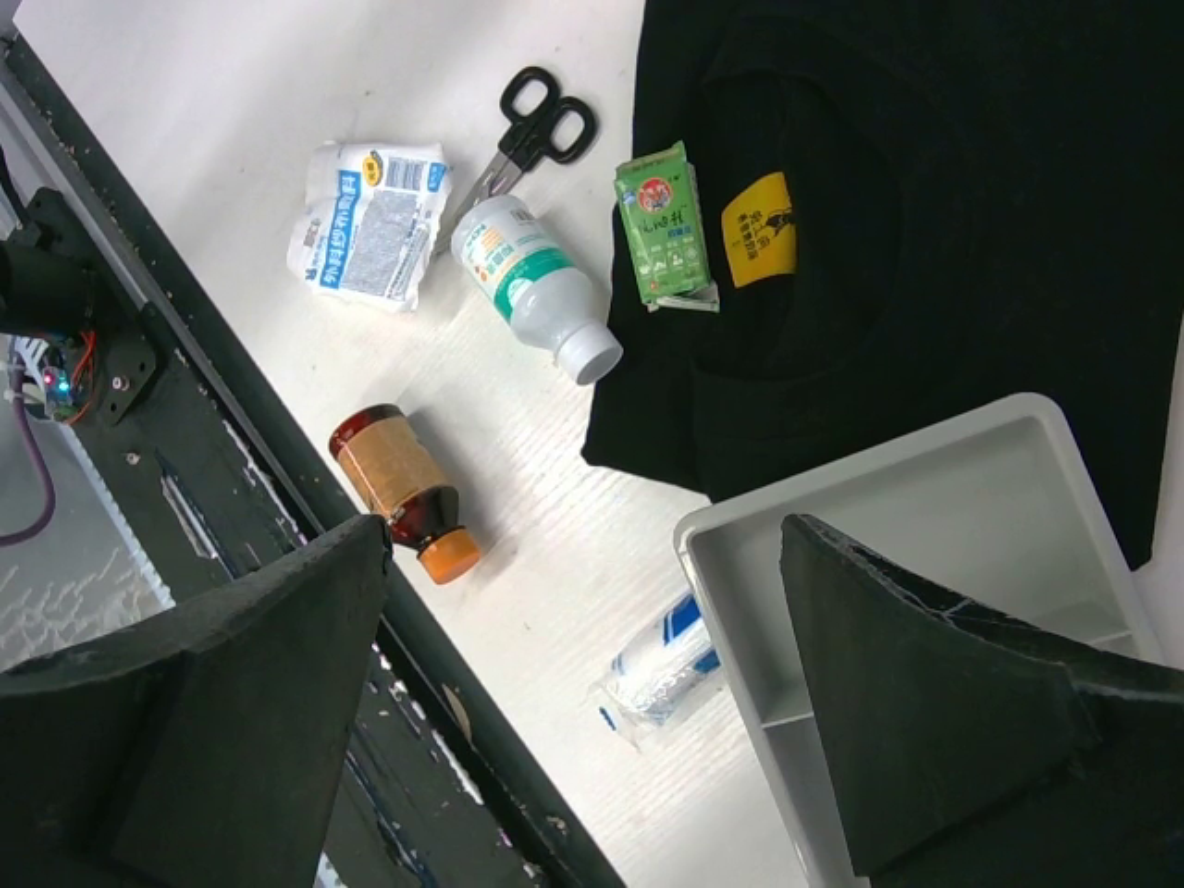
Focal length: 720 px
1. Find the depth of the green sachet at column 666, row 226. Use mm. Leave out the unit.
321
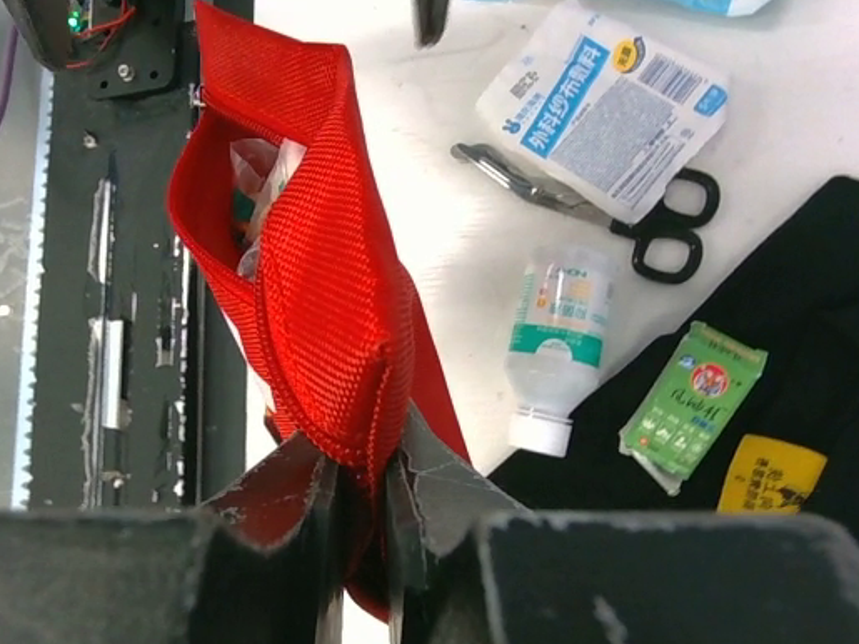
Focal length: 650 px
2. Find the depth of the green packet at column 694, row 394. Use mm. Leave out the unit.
288
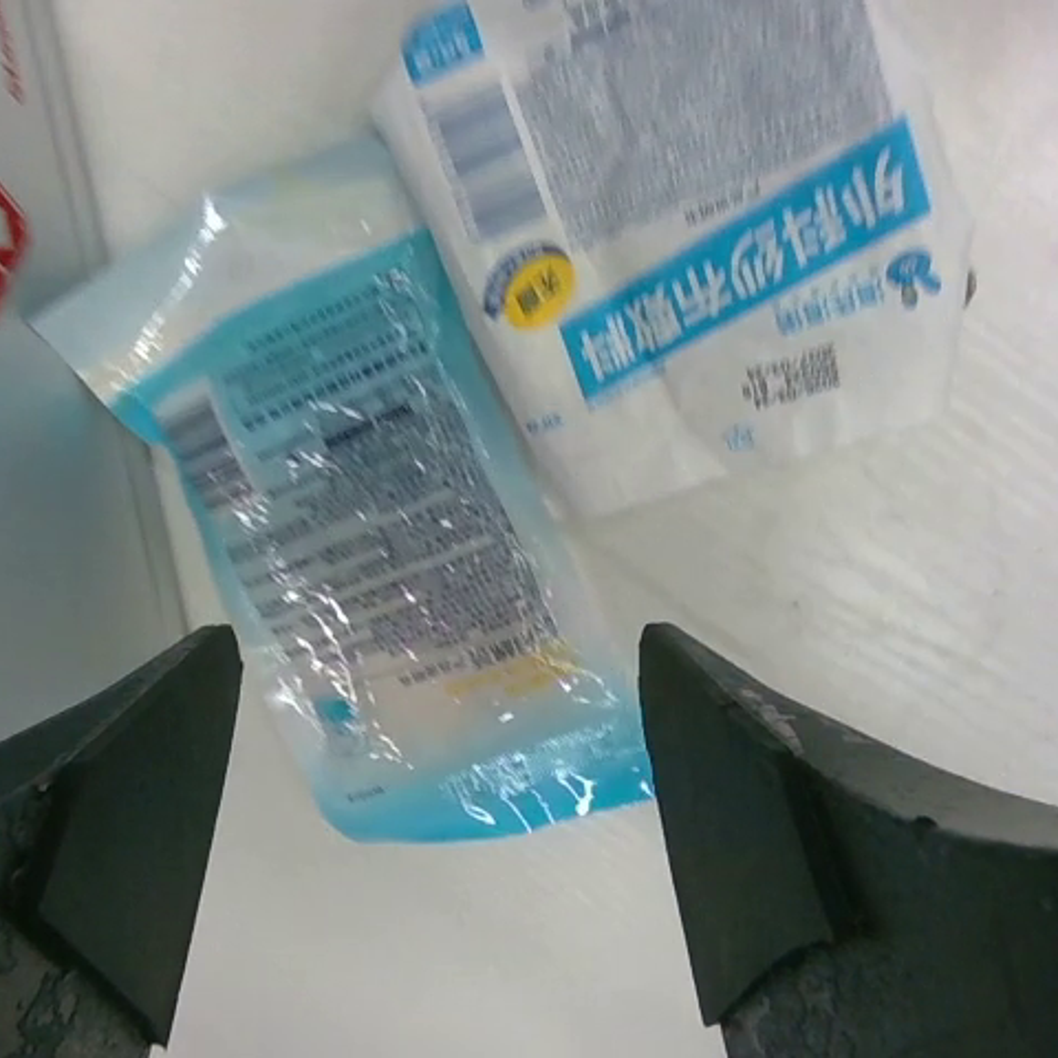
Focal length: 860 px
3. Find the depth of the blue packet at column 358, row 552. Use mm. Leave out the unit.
217
